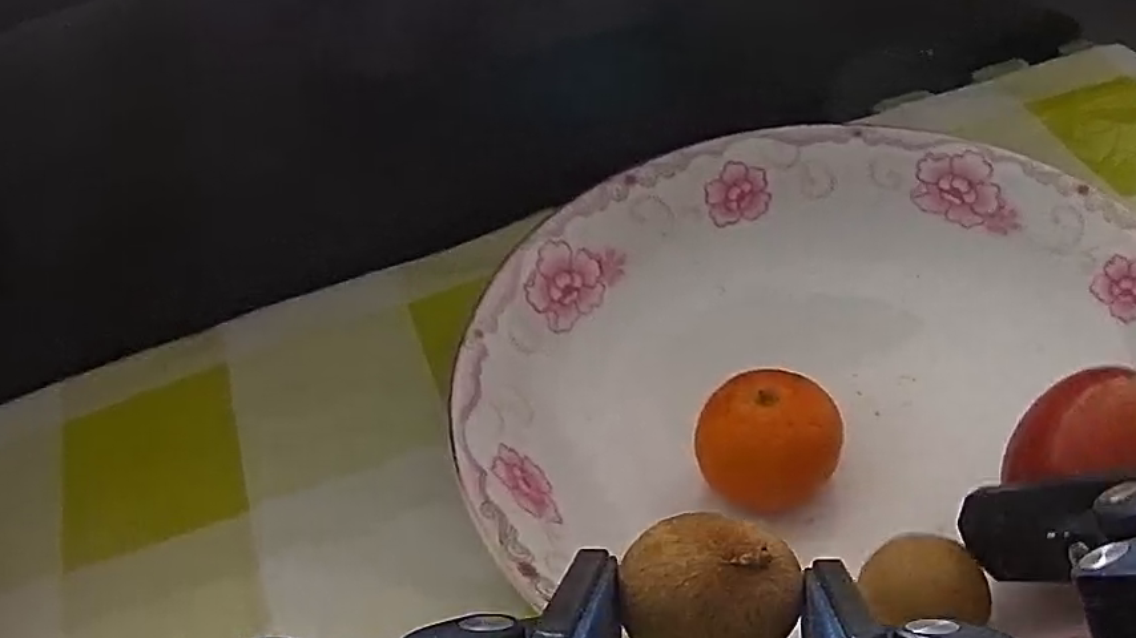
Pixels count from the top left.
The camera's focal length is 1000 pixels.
Tell me how wide the orange fruit at (x=770, y=423) is. In centimetres, please.
Answer:
3.2
Estimate, in the real 3D scene, the distance from the orange fruit at (x=770, y=423) to the small brown fruit at (x=710, y=592). In centimetres, please.
Answer:
7.1
Please tell me the depth of the small brown fruit at (x=710, y=592) as seen from the camera. In centimetres, please.
Answer:
13.9
Report the depth value at the orange fruit at (x=770, y=423). In centimetres, please.
Answer:
20.5
